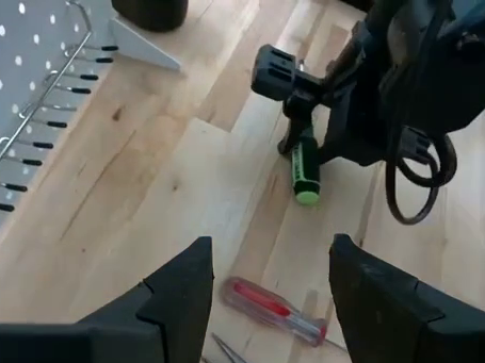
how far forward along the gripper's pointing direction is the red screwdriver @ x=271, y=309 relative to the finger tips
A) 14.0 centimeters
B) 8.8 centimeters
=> A)
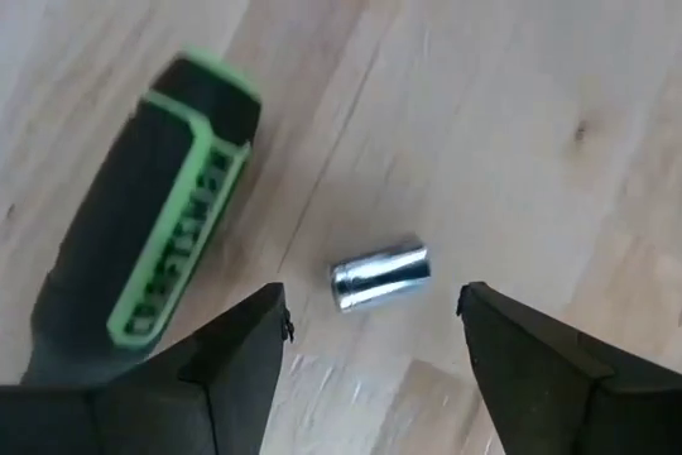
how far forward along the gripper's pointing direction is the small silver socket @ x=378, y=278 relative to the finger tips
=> 1.2 centimeters
